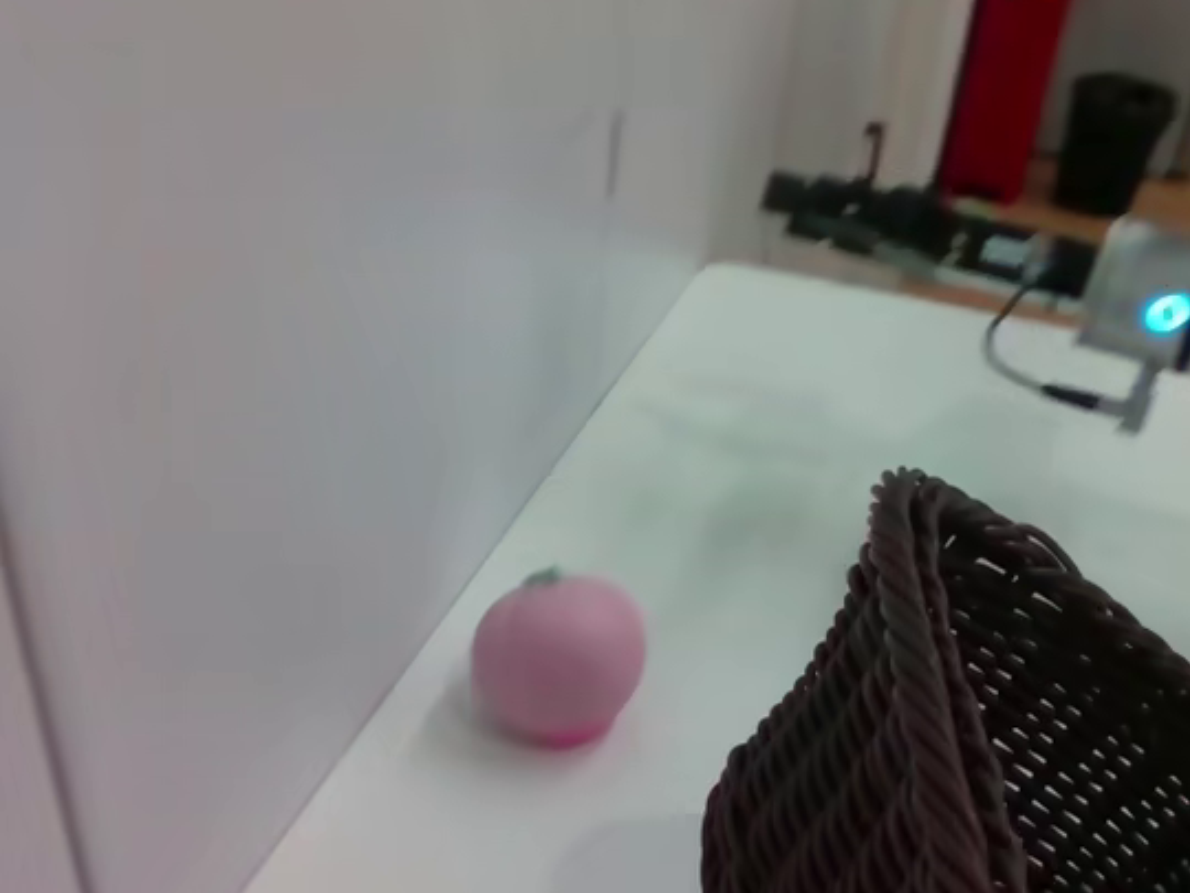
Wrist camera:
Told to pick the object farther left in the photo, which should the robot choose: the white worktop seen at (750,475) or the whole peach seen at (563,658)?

the whole peach

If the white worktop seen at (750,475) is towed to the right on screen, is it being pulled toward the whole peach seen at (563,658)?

no

